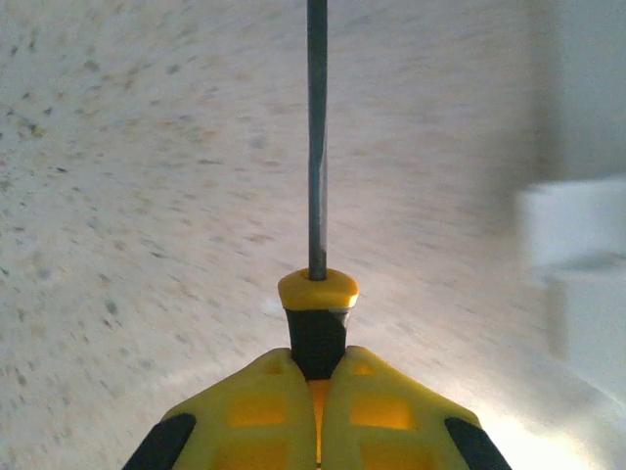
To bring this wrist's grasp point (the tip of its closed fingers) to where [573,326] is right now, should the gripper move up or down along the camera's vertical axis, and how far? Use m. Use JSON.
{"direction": "down", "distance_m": 0.021}

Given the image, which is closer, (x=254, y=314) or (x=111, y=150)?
(x=111, y=150)

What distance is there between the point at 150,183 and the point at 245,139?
0.04 m

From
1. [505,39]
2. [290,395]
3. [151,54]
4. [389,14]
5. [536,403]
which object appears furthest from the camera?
[536,403]

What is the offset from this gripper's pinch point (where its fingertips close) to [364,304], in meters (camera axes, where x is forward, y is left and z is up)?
(0.093, -0.024, 0.000)

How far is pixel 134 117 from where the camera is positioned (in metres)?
0.13

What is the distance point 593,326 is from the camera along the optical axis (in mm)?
210

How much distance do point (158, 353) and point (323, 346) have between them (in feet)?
0.34

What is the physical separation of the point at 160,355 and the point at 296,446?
121 millimetres

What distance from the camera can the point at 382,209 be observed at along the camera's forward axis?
176 millimetres

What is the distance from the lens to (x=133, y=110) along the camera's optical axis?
0.431ft

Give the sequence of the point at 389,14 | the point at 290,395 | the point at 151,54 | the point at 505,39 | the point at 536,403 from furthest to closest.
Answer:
the point at 536,403 → the point at 505,39 → the point at 389,14 → the point at 151,54 → the point at 290,395

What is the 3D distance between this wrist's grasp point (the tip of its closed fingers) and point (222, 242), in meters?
0.08

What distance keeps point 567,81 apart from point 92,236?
8.52 inches

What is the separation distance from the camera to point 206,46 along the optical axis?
134 millimetres

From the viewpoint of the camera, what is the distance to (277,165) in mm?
154

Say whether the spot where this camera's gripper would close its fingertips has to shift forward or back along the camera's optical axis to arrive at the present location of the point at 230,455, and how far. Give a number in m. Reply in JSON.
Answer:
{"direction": "back", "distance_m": 0.034}

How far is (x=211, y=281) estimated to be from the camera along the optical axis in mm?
157

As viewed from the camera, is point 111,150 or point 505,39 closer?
point 111,150

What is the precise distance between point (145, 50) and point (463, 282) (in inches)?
7.10

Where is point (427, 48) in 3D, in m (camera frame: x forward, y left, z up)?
(0.163, -0.050, 0.080)

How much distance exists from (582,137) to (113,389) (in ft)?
0.78

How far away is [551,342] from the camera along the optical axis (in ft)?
0.80

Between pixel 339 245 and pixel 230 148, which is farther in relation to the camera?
pixel 339 245

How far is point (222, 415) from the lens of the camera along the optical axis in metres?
0.06

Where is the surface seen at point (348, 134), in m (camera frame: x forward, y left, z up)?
(0.161, -0.015, 0.042)

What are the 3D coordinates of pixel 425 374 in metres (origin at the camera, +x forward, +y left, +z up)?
(0.212, -0.063, -0.078)
